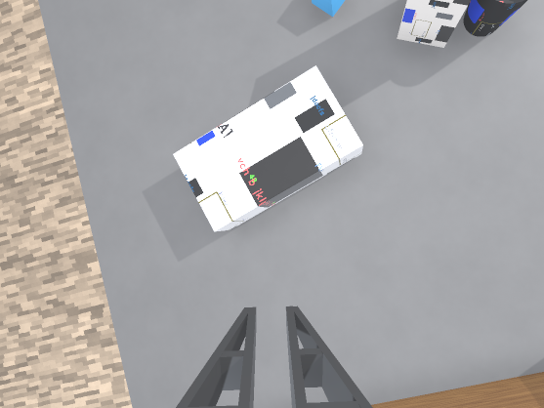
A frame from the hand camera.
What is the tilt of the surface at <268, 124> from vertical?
90 deg
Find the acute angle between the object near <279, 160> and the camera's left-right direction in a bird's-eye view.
29 deg
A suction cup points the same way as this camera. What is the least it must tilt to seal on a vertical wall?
79 deg
